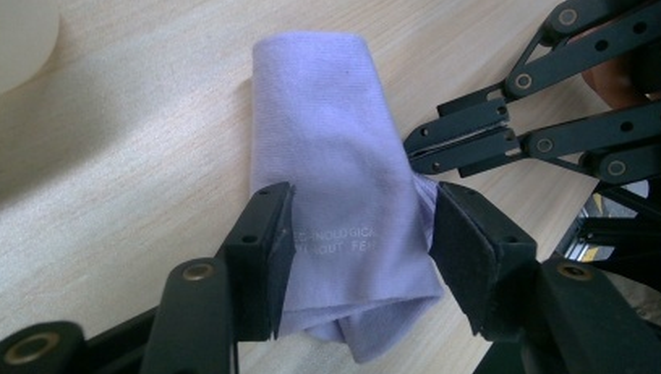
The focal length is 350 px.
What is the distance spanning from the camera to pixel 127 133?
0.106 metres

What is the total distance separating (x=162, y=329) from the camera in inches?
2.01

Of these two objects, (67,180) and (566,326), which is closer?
(566,326)

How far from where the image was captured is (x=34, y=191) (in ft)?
0.312

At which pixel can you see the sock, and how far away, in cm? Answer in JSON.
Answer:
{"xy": [334, 180], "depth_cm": 9.4}

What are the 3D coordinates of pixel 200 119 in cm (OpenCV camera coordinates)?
(-4.3, -2.3, 11.6)

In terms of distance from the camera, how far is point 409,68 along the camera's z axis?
0.158 metres

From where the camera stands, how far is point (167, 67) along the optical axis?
0.113 meters

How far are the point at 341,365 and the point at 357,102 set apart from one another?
9.9 cm

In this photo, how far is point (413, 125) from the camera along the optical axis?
15.7 cm

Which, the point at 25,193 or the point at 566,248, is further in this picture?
the point at 566,248

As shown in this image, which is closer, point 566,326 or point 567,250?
point 566,326

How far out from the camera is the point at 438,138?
5.09 inches

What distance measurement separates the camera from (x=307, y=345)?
128mm

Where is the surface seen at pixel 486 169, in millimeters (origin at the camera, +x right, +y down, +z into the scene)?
(60, -7, 134)

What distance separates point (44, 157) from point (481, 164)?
0.142 metres
